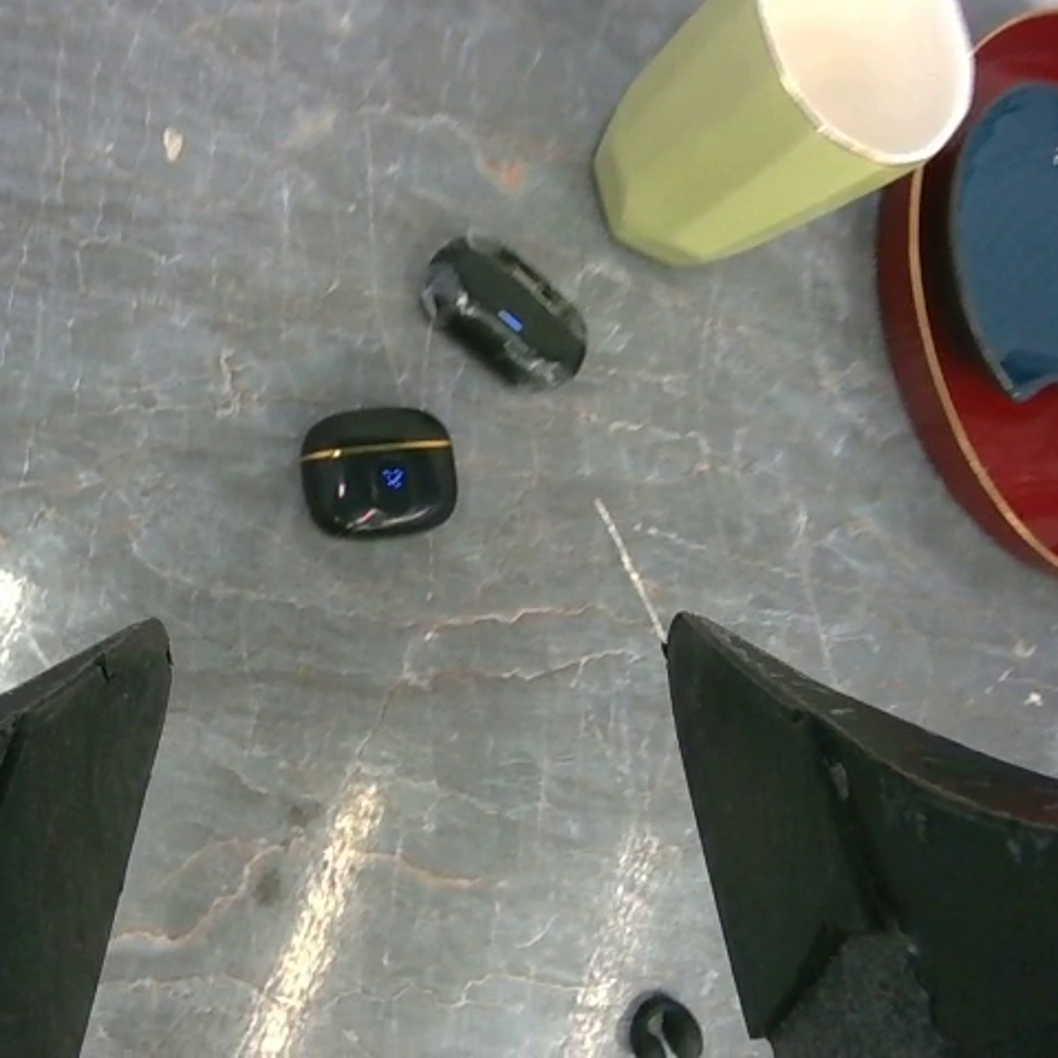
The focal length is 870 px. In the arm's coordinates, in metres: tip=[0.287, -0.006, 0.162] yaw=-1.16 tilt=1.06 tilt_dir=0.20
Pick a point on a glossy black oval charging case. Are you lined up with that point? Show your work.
Glossy black oval charging case: pixel (378, 463)
Where the gripper would land, going straight down: (268, 649)
Offset right in the image ≈ 0.030 m
Offset up in the image ≈ 0.060 m
Image right, in the arm's axes = (cos(yaw), sin(yaw)) = (cos(-1.16), sin(-1.16)) = (0.399, -0.917)
Image up, in the arm's axes = (-sin(yaw), cos(yaw)) = (0.917, 0.399)
Move = offset right · image right + offset up · image up = 0.030 · (0.399, -0.917) + 0.060 · (0.917, 0.399) = (0.067, -0.004) m
Target = tip + move = (0.287, -0.006) + (0.067, -0.004) = (0.354, -0.010) m
Length of the move = √(0.067² + (-0.004)²) = 0.067 m
Lined up (within 0.02 m)? 0.067 ≥ 0.02, so no
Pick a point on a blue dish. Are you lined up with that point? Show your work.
Blue dish: pixel (1039, 159)
Where the gripper would land, going straight down: (268, 649)
Offset right in the image ≈ 0.357 m
Offset up in the image ≈ 0.231 m
Image right, in the arm's axes = (cos(yaw), sin(yaw)) = (cos(-1.16), sin(-1.16)) = (0.399, -0.917)
Image up, in the arm's axes = (-sin(yaw), cos(yaw)) = (0.917, 0.399)
Move = offset right · image right + offset up · image up = 0.357 · (0.399, -0.917) + 0.231 · (0.917, 0.399) = (0.354, -0.235) m
Target = tip + move = (0.287, -0.006) + (0.354, -0.235) = (0.641, -0.241) m
Length of the move = √(0.354² + (-0.235)²) = 0.425 m
Lined up (within 0.02 m)? 0.425 ≥ 0.02, so no
